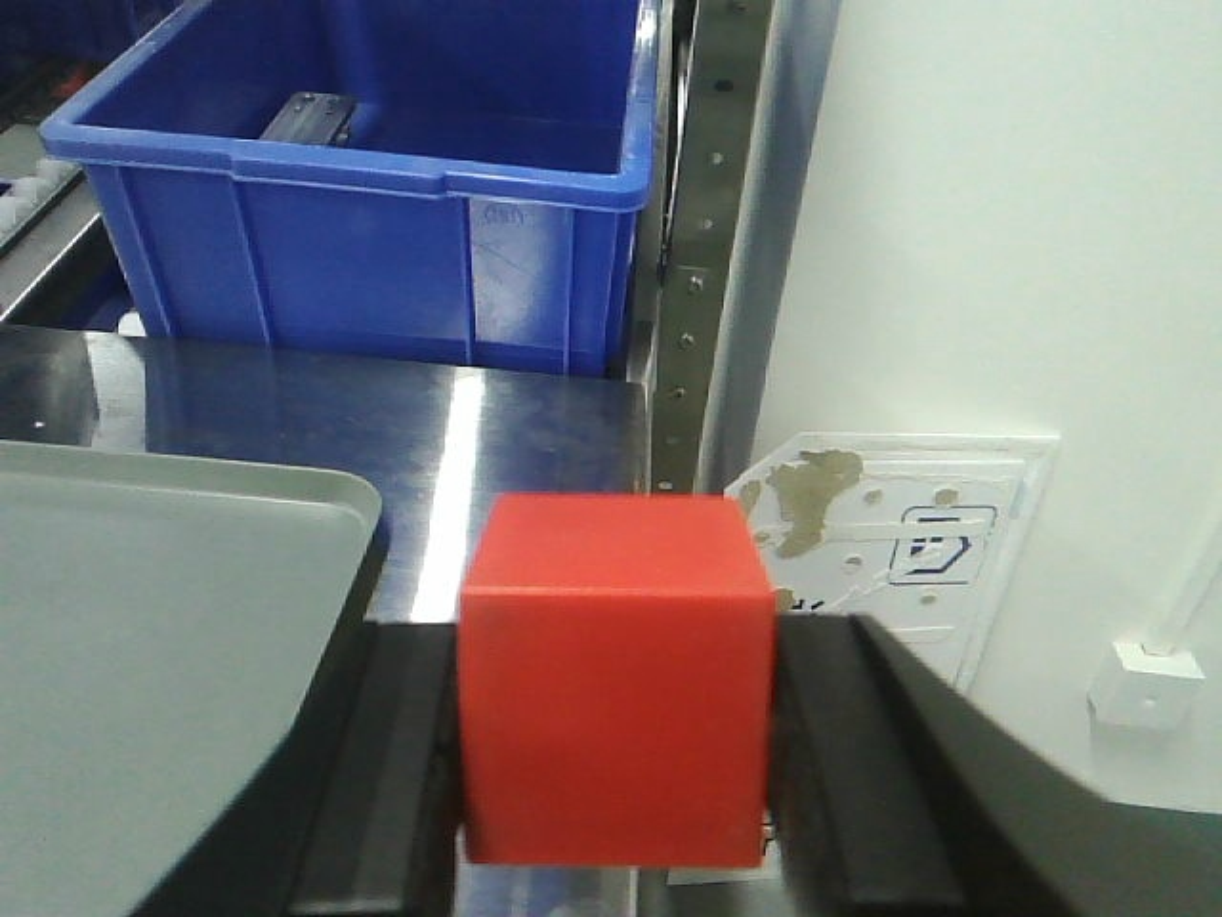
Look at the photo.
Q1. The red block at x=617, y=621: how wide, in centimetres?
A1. Just about 3.3cm.

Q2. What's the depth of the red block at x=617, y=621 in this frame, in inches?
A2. The red block at x=617, y=621 sits about 3.8in away.

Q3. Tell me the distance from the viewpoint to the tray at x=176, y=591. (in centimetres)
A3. Close to 42.1cm.

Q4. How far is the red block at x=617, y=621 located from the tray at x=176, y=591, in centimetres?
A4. I'd say 38.0cm.

